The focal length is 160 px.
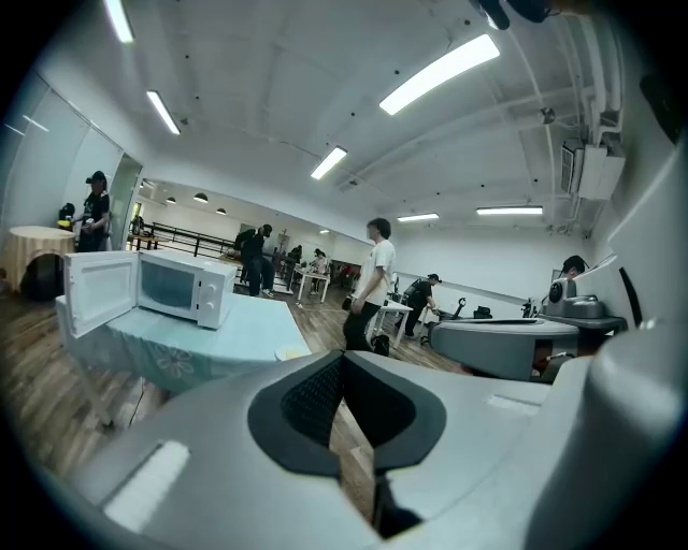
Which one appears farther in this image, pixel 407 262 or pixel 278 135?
pixel 407 262

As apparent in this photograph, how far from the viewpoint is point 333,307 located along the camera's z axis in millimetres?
4124

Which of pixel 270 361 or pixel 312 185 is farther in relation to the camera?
pixel 312 185

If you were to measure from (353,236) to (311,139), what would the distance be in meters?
2.911

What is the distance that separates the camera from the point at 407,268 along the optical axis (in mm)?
5261

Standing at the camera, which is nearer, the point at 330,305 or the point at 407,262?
the point at 330,305

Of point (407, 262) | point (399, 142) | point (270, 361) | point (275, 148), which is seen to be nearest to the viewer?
point (270, 361)

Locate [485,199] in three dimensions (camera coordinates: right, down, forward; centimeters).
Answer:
(313.1, -159.7, 269.4)

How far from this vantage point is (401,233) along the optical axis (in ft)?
18.541

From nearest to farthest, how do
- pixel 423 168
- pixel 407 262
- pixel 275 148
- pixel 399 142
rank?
pixel 399 142, pixel 423 168, pixel 275 148, pixel 407 262

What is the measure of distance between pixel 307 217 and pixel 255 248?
6.115 ft

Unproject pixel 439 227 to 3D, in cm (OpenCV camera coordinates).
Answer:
(304.4, -141.2, 457.7)

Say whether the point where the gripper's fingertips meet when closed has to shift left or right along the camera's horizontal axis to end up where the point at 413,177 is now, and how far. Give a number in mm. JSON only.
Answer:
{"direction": "right", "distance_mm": 1534}

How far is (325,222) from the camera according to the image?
442.5cm

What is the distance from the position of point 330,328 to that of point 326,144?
12.057 ft

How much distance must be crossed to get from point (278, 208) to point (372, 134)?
2682 millimetres

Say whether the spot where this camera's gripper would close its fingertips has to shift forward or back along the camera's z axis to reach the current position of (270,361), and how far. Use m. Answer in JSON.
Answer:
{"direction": "forward", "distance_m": 0.417}

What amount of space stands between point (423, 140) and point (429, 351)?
372.7 centimetres

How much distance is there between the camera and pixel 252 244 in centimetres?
272.0

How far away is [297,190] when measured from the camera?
3.852 metres

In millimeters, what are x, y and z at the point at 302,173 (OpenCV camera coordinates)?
(-1043, -2581, 3800)

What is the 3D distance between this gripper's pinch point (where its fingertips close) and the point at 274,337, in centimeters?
72.7

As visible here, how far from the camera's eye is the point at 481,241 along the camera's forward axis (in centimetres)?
360.1

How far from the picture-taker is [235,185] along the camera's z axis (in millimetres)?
3116

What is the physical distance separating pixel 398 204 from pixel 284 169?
3.294m

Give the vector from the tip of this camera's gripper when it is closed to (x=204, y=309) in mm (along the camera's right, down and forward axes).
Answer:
(-562, 100, 418)

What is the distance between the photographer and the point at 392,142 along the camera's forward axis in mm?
2375
